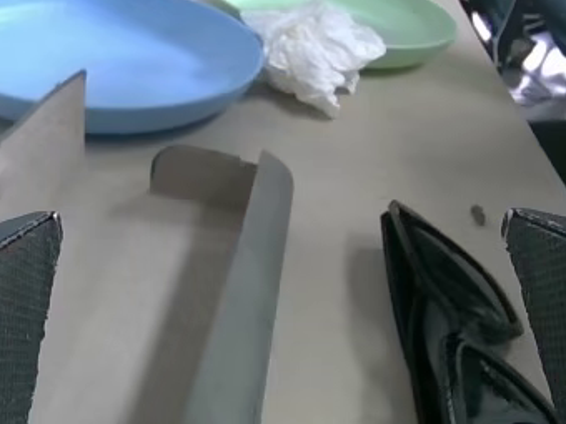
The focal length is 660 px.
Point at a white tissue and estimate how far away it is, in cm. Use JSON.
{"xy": [317, 49], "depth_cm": 34.4}
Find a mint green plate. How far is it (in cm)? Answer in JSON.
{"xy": [417, 30], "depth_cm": 48.5}
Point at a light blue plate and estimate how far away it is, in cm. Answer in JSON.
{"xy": [165, 60], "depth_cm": 37.3}
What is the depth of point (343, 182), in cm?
28.6
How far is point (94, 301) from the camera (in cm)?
20.1
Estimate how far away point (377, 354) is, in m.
0.196
